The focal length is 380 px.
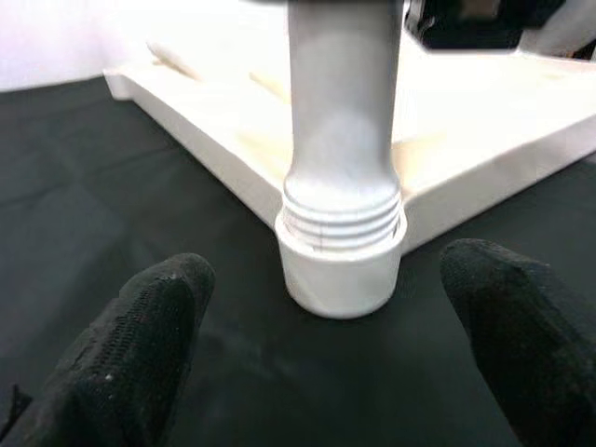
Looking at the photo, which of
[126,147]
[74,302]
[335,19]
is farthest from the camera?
[126,147]

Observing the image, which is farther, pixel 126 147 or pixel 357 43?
pixel 126 147

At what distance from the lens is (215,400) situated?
0.14 m

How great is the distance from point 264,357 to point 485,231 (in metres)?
0.15

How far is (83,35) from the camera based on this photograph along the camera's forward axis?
1.794ft

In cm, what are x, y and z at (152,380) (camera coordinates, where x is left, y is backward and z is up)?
(2.6, -6.6, -2.8)

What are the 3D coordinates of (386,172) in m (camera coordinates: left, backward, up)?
(-0.032, -0.140, 0.019)

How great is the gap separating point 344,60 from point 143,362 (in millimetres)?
93

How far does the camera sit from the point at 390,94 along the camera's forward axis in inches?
4.83

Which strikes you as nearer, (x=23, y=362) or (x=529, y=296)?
(x=529, y=296)

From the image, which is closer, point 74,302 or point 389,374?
point 389,374

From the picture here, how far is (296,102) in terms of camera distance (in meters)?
0.13

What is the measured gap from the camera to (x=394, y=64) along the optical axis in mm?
117

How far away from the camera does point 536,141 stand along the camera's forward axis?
21.6cm

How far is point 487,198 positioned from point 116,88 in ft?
1.47

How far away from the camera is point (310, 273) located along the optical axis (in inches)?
6.07

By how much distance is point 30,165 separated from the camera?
344 millimetres

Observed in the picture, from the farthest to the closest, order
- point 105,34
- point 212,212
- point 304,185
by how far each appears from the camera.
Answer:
point 105,34 > point 212,212 > point 304,185

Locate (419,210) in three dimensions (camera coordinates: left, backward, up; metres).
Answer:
(-0.058, -0.184, 0.006)

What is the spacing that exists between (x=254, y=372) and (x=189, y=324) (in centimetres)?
7.7

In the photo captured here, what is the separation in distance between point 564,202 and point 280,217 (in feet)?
0.63

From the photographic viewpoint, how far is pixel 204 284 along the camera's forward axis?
3.77 inches
